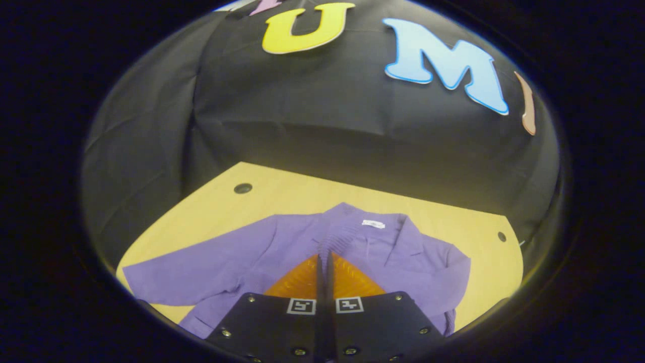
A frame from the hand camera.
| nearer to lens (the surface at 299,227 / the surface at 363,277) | the surface at 363,277 |
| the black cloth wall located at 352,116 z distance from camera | 0.33 m |
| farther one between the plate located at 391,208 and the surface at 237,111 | not visible |
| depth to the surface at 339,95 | 0.31 m |
